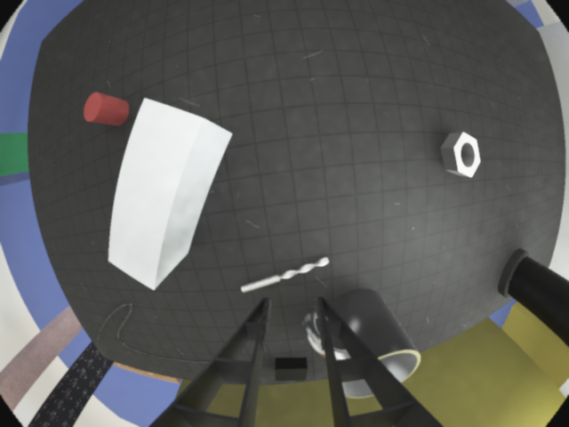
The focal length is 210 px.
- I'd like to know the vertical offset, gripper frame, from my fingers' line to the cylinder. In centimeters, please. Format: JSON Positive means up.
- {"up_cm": 15}
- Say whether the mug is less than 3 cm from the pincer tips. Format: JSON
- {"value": false}
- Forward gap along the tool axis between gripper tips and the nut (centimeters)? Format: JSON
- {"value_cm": 5}
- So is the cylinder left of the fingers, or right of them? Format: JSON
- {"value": "left"}
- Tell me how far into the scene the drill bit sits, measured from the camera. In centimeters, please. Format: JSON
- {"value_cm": 18}
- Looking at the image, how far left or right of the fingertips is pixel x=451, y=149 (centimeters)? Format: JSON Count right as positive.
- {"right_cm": 15}
